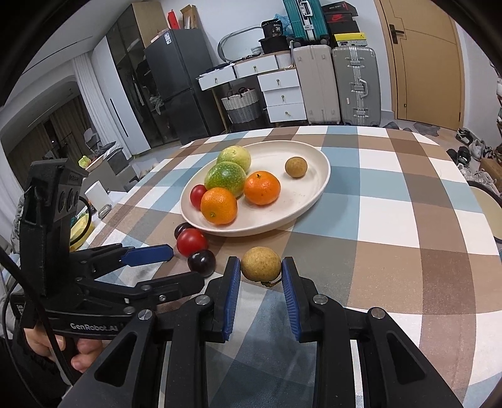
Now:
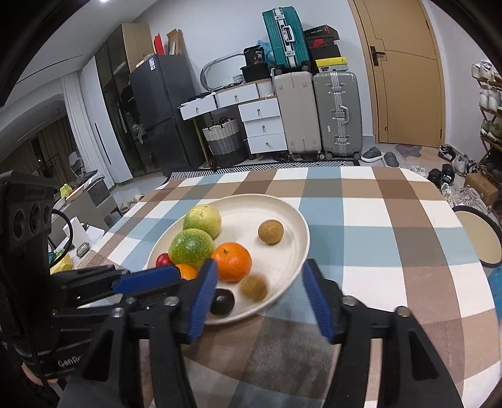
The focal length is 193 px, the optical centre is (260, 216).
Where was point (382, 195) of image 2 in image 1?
[394, 150]
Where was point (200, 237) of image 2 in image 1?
[234, 166]
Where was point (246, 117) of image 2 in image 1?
[266, 87]
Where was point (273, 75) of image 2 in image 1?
[292, 48]
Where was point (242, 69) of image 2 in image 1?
[261, 41]
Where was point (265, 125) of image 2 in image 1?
[285, 95]
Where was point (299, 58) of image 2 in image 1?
[317, 32]
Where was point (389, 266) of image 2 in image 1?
[400, 199]
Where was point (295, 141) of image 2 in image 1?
[314, 111]
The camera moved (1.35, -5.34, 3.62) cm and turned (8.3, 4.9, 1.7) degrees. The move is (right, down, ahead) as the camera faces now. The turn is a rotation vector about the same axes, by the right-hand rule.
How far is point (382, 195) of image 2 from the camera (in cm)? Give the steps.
Same point in image 1: (394, 150)
Lens distortion: too large to triangulate
Depth ≈ 28.5 cm
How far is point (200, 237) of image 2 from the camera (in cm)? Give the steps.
Same point in image 1: (234, 166)
Lens distortion: small
Corrected for the turn = (234, 166) rotated by (-8.3, -4.9, -1.7) degrees = (217, 195)
Shift in y = 195 - 237 = -42 px
Pixels from centre = 195 - 216 = -21 px
Depth = (focal length · move down - pixels from centre · move ahead) / shift = (193 · (-5.34) - (-21) · 3.62) / (-42) = (-1030.62 - (-76.02)) / (-42) = -954.6 / (-42) = 22.7 cm
